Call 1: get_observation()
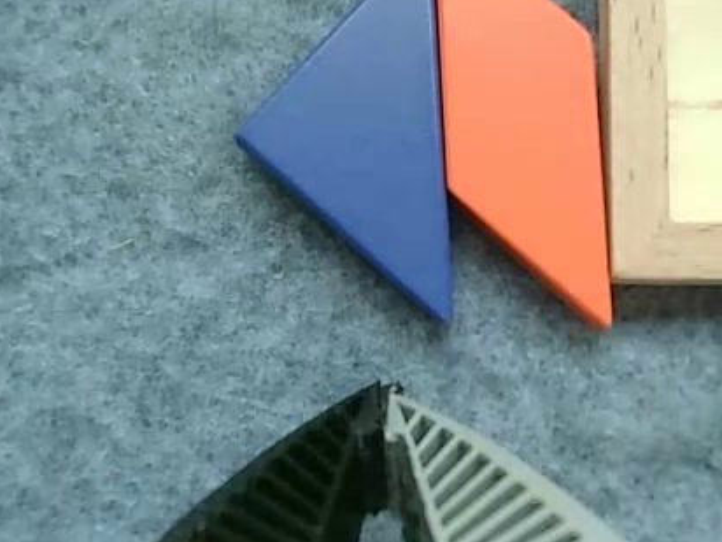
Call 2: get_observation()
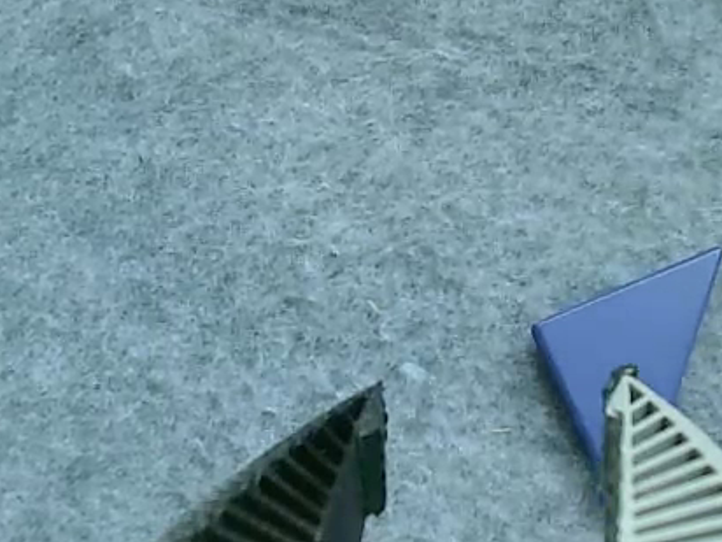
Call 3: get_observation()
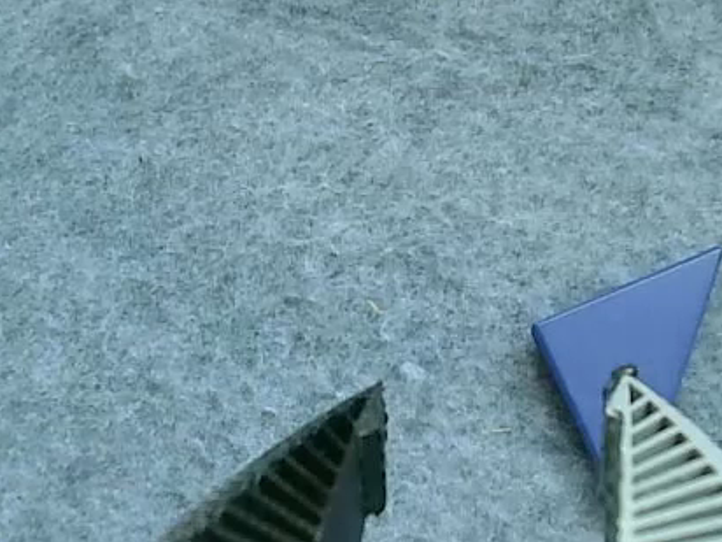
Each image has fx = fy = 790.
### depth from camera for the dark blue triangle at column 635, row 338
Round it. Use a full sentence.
The scene depth at the dark blue triangle at column 635, row 338 is 0.17 metres.

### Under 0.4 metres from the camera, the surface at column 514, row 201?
Yes

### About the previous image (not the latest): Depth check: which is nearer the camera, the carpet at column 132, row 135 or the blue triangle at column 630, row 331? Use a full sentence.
In the depth comparison of the carpet at column 132, row 135 and the blue triangle at column 630, row 331, the closer one is the blue triangle.

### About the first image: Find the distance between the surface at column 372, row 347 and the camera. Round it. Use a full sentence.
The camera sees the surface at column 372, row 347 at a depth of 0.13 metres.

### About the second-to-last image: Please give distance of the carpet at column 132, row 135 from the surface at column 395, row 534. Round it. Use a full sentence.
The surface at column 395, row 534 lies at a distance from the carpet at column 132, row 135 of about 0.13 metres.

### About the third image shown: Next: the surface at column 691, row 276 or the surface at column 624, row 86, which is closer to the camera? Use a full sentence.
Looking at the surface at column 691, row 276 and the surface at column 624, row 86, the camera sits closer to the surface at column 691, row 276.

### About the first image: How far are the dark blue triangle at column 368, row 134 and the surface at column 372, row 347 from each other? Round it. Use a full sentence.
The distance separating the dark blue triangle at column 368, row 134 and the surface at column 372, row 347 is roughly 0.04 metres.

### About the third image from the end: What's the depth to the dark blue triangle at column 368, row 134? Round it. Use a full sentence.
The scene depth at the dark blue triangle at column 368, row 134 is 0.13 metres.

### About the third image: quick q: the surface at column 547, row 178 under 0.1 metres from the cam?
No

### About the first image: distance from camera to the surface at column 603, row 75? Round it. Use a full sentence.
The range from the camera to the surface at column 603, row 75 is 0.13 metres.

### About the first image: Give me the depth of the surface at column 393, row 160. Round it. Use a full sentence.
The depth of the surface at column 393, row 160 is 0.13 metres.

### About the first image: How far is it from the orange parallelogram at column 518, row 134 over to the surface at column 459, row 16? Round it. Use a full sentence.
The surface at column 459, row 16 lies at a distance from the orange parallelogram at column 518, row 134 of about 0.02 metres.

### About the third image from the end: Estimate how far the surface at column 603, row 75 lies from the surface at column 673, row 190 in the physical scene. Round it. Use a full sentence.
The surface at column 673, row 190 and the surface at column 603, row 75 sit about 0.02 metres from each other.

